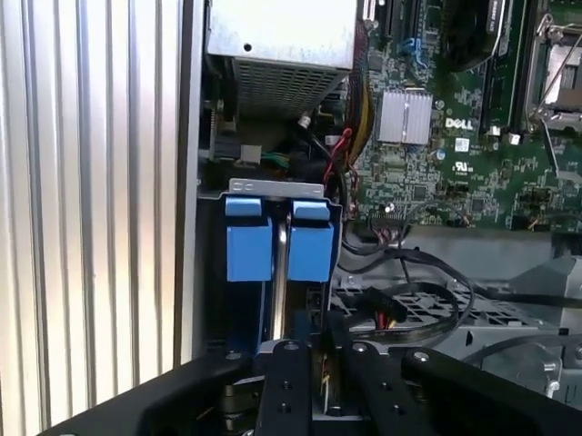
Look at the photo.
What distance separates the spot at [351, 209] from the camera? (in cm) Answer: I'd say 31.3 cm.
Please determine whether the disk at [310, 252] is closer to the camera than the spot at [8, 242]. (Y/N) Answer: Y
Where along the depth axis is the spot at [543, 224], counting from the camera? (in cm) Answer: I'd say 34.1 cm.
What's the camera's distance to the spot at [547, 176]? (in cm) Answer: Maybe 33.7 cm.
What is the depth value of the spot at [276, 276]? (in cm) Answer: 18.0 cm.
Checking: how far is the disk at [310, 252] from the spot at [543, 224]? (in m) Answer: I'd say 0.287 m.
